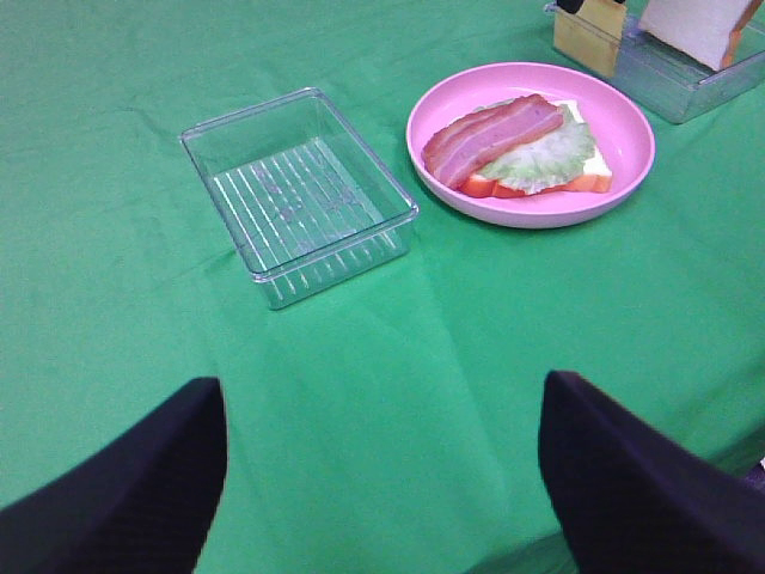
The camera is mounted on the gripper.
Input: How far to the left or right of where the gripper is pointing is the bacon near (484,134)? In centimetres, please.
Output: Seen from the wrist camera, the bacon near (484,134) is offset from the fingertips by 9.6 cm right.
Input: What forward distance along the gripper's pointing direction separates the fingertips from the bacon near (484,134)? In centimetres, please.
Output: The forward distance from the fingertips along the approach axis to the bacon near (484,134) is 41.3 cm.
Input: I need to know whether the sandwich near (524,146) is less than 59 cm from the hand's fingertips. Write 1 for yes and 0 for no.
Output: 1
